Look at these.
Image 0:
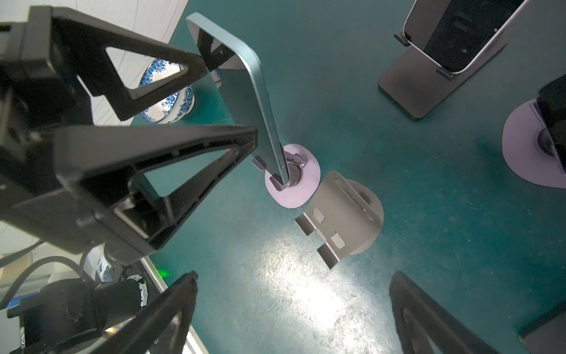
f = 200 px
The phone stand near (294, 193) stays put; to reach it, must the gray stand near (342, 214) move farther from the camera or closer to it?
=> farther
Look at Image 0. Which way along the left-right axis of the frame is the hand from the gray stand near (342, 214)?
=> left
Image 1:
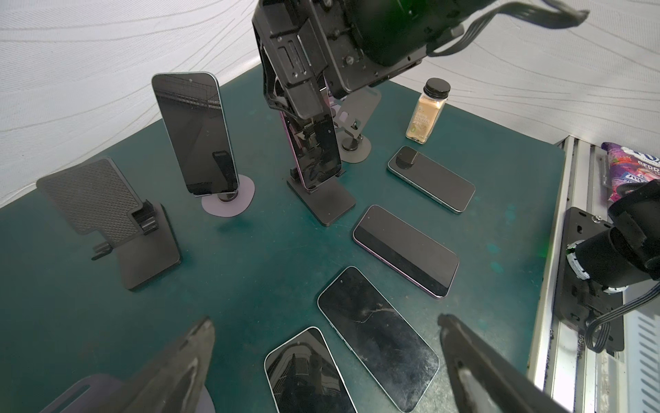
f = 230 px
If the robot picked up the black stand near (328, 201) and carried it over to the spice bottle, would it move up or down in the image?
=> up
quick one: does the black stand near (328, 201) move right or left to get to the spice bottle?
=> right
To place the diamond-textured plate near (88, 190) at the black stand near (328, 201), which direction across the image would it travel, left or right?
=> right
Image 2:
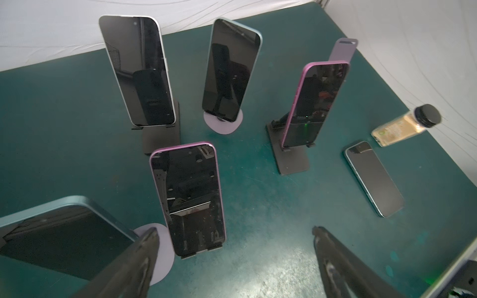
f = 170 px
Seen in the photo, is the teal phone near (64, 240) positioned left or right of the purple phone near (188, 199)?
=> left
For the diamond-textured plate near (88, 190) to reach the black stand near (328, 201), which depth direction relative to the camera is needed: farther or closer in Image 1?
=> farther
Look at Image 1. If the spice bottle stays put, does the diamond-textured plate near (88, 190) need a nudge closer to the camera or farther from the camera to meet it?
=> farther
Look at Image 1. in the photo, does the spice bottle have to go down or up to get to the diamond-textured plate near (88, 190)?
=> down
